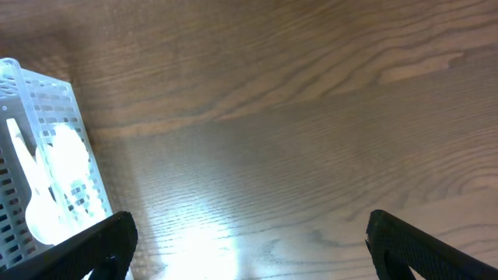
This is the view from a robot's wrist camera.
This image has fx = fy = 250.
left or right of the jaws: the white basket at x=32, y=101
left
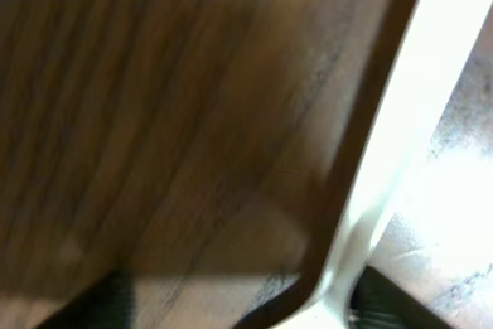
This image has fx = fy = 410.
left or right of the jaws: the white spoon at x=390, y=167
right
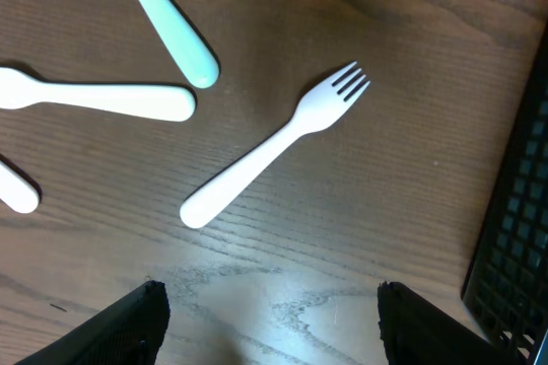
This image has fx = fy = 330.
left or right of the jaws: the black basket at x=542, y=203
right
